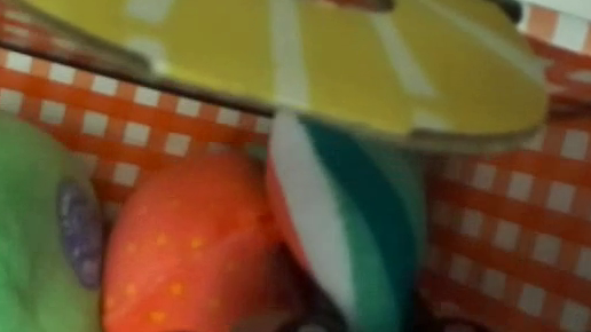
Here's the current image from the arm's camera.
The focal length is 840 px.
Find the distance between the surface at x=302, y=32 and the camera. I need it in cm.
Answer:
Around 10.5 cm.
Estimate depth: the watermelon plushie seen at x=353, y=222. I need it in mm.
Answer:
Looks like 148 mm.
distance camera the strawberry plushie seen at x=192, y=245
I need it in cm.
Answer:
Somewhere near 17.7 cm.
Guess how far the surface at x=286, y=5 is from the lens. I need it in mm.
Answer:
Depth: 108 mm.
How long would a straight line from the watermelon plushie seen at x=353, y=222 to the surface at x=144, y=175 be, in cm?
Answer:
Somewhere around 8.5 cm.
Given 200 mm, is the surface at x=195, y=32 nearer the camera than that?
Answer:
yes
